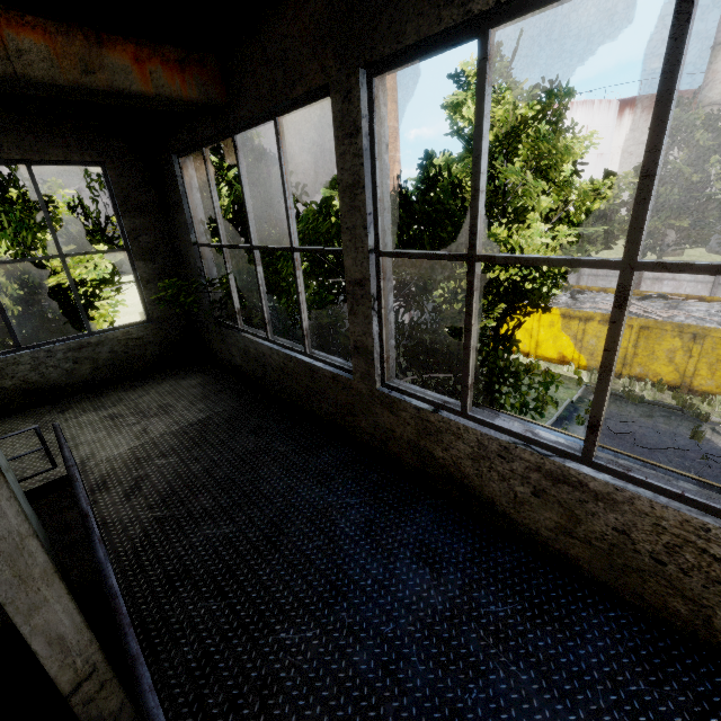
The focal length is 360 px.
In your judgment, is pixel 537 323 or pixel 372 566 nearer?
pixel 372 566

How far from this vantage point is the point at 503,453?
279cm

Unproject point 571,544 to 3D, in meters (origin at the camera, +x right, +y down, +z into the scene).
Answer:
(1.53, 1.33, 2.60)

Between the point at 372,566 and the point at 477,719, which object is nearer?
the point at 477,719

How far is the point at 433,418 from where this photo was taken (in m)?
3.21

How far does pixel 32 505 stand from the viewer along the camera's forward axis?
6074 millimetres

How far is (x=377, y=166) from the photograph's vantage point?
9.52 ft

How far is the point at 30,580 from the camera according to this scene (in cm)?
376

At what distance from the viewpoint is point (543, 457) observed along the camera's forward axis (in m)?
2.55

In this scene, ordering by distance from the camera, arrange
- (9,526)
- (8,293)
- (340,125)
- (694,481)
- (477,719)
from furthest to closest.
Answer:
(8,293), (9,526), (340,125), (694,481), (477,719)

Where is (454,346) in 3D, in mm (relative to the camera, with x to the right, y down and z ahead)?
(1614, -242, 6184)

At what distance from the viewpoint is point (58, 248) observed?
18.3ft

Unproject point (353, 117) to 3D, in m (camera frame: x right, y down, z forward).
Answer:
(-0.06, -1.90, 2.82)

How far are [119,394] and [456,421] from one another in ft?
18.8

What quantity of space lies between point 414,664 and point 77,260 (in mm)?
11387

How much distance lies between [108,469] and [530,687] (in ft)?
14.8

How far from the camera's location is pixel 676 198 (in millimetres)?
17859

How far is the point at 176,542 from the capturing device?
3186 millimetres

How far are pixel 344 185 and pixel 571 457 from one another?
2.77 metres

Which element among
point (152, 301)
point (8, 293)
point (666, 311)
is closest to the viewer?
point (152, 301)

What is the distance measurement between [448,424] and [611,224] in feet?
103

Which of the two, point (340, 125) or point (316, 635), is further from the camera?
point (340, 125)

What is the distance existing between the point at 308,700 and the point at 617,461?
2448 mm
